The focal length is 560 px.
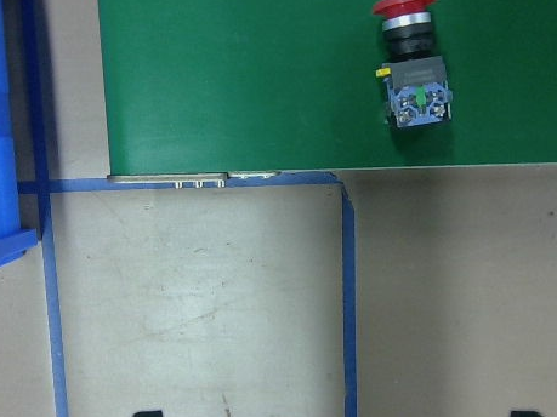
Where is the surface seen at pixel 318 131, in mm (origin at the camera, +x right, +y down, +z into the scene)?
(26, -50, 369)

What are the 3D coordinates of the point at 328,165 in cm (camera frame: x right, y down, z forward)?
(3.3, -2.8, 37.0)

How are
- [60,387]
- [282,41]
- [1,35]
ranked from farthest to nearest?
[60,387]
[1,35]
[282,41]

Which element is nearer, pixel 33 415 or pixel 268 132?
pixel 268 132

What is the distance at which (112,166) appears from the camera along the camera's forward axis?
37.7 centimetres

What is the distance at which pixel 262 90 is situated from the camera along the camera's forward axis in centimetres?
36.8

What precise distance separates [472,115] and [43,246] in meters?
0.341

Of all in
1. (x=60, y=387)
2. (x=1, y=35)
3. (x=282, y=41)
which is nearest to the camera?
(x=282, y=41)

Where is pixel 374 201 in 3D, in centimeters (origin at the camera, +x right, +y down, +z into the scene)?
(7.6, -0.5, 44.4)

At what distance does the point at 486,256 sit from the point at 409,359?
0.105m

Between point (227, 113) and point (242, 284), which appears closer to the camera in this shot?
point (227, 113)

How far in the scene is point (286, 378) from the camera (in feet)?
1.521

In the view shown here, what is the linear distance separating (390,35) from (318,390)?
0.285m

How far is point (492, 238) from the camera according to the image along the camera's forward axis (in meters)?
0.444

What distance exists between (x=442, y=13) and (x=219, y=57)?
146 millimetres

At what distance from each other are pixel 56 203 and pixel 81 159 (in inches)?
1.61

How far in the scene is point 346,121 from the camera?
367mm

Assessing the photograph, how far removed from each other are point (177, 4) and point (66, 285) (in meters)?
0.241

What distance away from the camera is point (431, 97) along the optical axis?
1.122 feet

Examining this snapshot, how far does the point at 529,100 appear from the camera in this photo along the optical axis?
1.187 feet

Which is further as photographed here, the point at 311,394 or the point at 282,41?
the point at 311,394

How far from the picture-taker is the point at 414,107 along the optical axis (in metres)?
0.343

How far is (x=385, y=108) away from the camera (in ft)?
1.197
